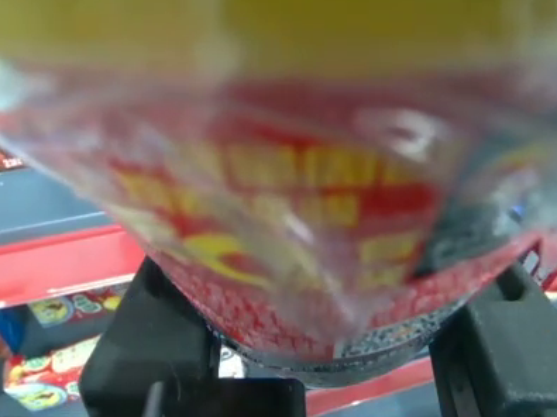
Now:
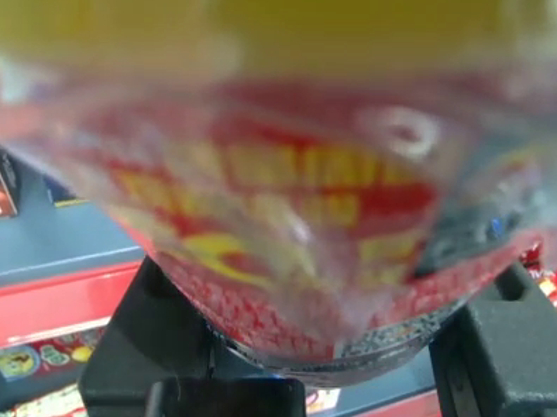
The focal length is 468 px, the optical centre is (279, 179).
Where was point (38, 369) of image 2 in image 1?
[72, 317]
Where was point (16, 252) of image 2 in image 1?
[38, 206]
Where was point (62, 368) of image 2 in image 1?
[94, 316]
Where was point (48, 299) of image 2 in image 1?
[72, 254]
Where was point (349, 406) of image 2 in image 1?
hidden
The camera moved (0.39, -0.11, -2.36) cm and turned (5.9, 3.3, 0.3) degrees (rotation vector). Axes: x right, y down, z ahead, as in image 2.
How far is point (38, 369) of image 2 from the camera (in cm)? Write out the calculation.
Same point in image 1: (72, 317)
Lens distortion: small
Without the rotation = (72, 317) rotated by (-5.9, -3.3, -0.3) degrees = (31, 377)
Shift in y = 377 - 369 = 8 px, too small to triangulate
Depth by eye ≈ 60.8 cm
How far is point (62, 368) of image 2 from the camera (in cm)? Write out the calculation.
Same point in image 1: (94, 316)
Lens distortion: small
Without the rotation = (94, 316) rotated by (-5.9, -3.3, -0.3) degrees = (55, 376)
Shift in y = 376 - 368 = 8 px, too small to triangulate
Depth by eye ≈ 61.8 cm
